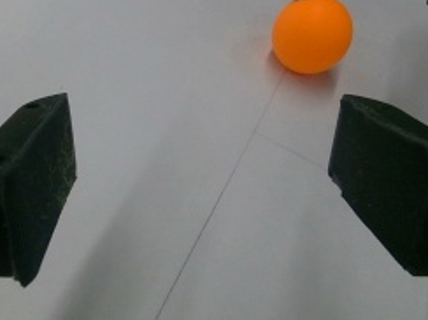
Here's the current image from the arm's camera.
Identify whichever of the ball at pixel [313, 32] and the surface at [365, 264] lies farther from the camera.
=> The ball at pixel [313, 32], by depth.
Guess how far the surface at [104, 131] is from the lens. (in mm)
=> Close to 165 millimetres.
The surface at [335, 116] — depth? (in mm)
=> About 207 millimetres.
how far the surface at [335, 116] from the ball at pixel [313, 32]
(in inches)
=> Around 1.8 inches, point to point.
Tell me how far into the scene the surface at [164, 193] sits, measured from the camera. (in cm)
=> About 15.6 centimetres.
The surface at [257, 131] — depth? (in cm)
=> Its depth is about 18.7 centimetres.
